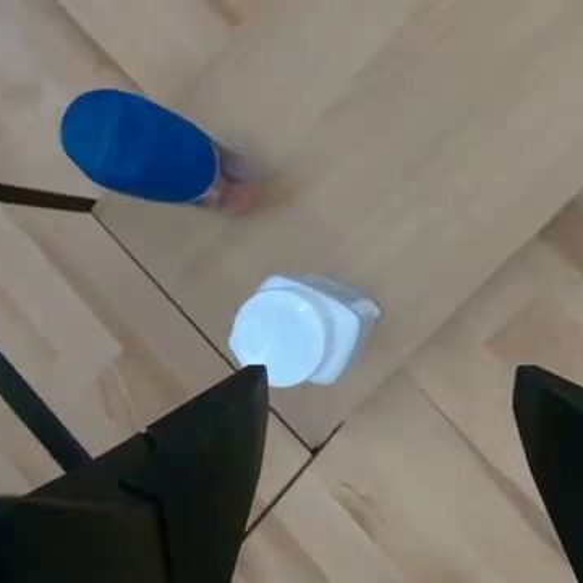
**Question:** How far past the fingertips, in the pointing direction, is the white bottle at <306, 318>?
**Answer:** 9.3cm.

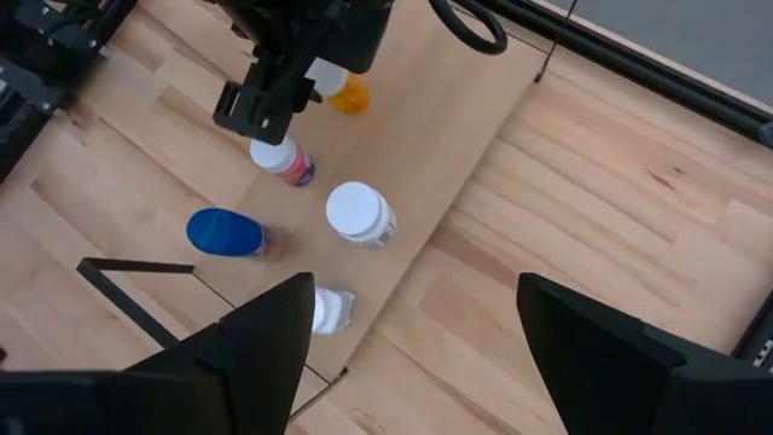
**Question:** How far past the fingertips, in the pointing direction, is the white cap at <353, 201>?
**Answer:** 20.5cm.

